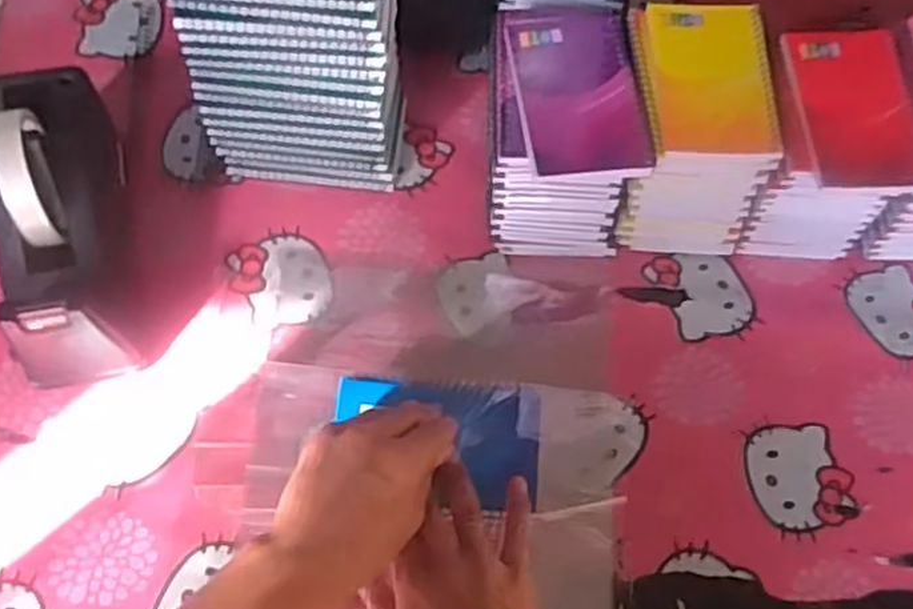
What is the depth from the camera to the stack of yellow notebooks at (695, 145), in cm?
63.5
